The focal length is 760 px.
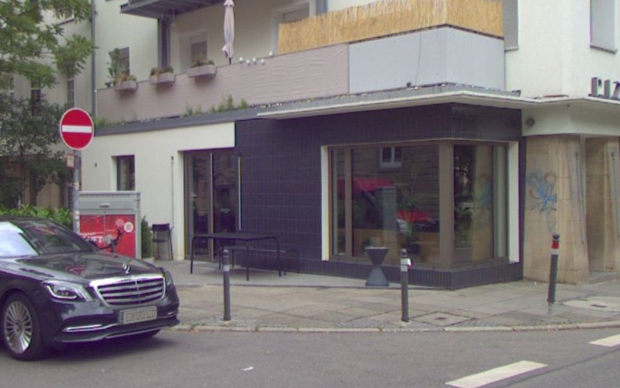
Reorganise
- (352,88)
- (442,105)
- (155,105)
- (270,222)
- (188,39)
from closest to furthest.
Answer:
1. (442,105)
2. (352,88)
3. (270,222)
4. (155,105)
5. (188,39)

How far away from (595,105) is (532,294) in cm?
405

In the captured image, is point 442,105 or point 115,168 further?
point 115,168

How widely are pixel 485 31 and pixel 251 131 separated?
15.7 feet

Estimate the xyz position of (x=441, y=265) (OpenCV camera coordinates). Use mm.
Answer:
(2094, 1123, 13124)

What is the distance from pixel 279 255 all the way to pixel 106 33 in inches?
450

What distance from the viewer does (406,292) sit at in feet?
39.1

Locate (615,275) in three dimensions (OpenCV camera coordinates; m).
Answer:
(5.54, 1.45, 15.26)

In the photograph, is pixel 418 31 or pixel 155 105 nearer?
pixel 418 31

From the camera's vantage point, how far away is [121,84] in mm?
18807

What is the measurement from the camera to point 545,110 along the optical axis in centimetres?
1424

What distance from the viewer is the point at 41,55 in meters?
25.8

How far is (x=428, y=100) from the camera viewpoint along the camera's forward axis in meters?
13.0

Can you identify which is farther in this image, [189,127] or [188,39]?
[188,39]

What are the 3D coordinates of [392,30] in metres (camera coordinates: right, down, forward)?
(1.40, -2.76, 13.78)

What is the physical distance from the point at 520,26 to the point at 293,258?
5797mm

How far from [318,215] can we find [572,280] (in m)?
4.47

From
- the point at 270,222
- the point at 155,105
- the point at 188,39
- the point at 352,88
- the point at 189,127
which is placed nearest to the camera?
the point at 352,88

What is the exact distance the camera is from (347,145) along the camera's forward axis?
1434cm

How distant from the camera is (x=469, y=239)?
1372 centimetres

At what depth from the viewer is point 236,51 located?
1931cm

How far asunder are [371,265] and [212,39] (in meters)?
8.69

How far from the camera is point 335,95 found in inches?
562
